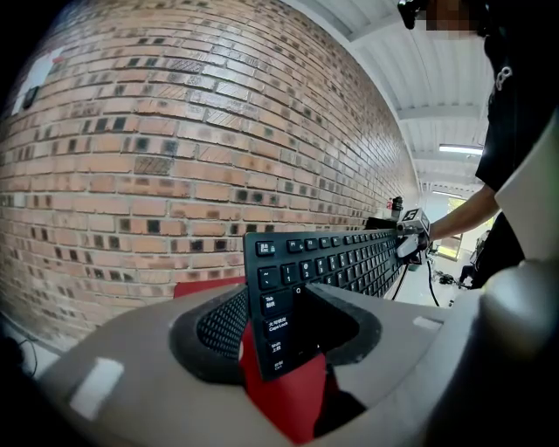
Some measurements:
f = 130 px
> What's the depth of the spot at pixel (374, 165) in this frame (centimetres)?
94.5 cm
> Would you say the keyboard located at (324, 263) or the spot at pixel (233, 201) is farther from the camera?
The spot at pixel (233, 201)
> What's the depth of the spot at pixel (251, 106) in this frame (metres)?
0.382 m
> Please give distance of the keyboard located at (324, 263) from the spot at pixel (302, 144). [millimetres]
564 mm
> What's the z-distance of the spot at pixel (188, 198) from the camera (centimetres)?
35.8 cm
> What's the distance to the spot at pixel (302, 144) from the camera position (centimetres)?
52.9 cm
